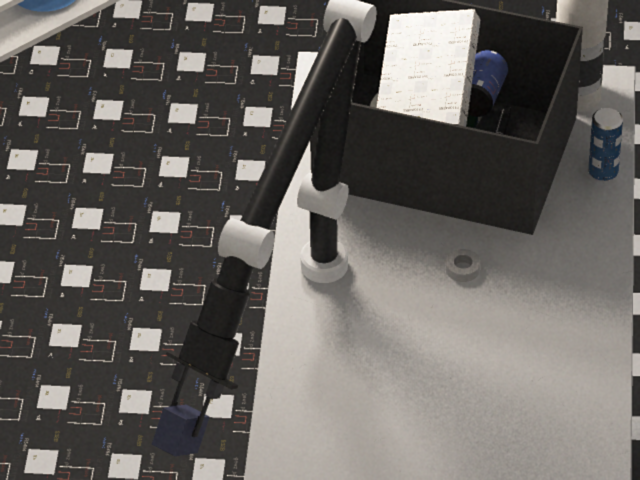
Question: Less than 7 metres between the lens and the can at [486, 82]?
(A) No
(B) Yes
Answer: B

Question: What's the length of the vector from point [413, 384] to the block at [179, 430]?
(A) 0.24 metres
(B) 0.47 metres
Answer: B

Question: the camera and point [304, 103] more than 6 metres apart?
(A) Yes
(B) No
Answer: B

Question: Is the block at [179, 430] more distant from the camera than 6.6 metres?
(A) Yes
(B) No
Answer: B

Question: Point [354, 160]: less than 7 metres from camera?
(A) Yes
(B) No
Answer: A

